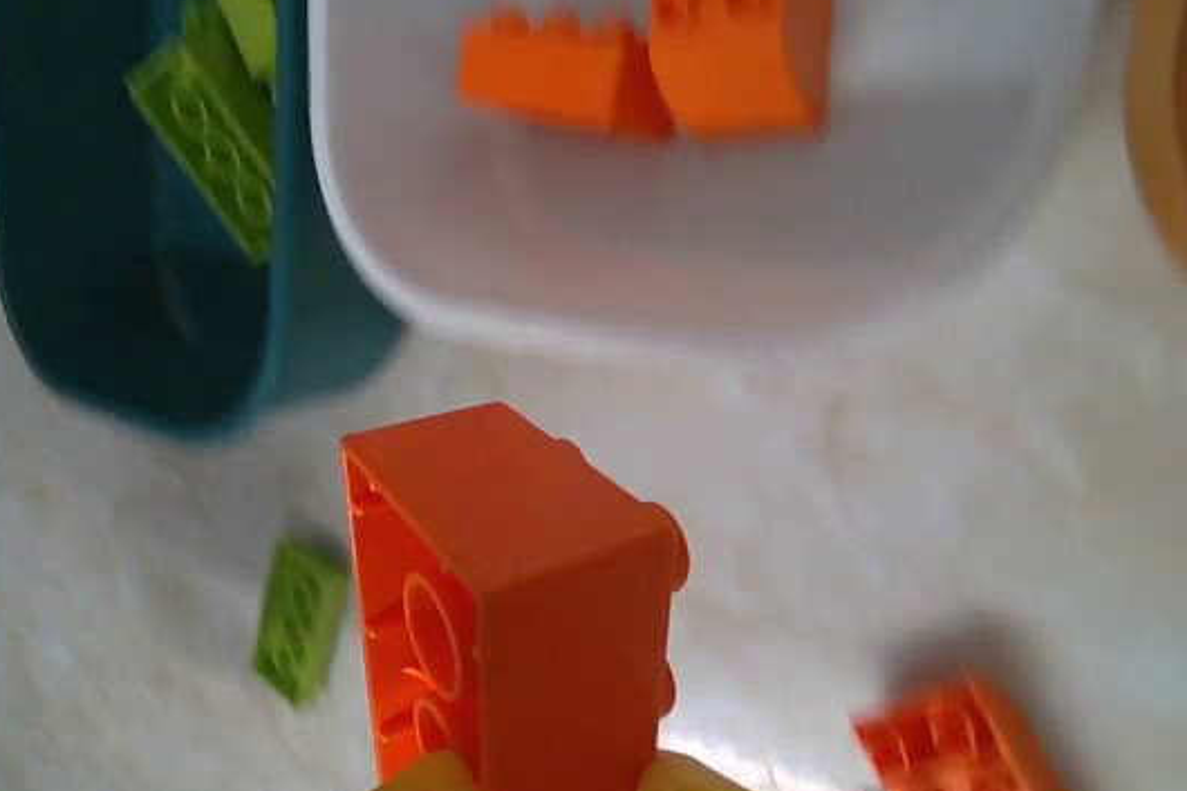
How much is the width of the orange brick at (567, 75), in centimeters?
To grasp the orange brick at (567, 75), the gripper must open about 2.6 cm.
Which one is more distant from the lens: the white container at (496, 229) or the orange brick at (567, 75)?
Given the white container at (496, 229) and the orange brick at (567, 75), the farther one from the lens is the white container.
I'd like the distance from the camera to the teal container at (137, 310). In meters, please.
Measured from the camera, the teal container at (137, 310) is 0.347 m away.
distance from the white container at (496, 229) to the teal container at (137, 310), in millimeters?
The straight-line distance between the white container at (496, 229) and the teal container at (137, 310) is 178 mm.
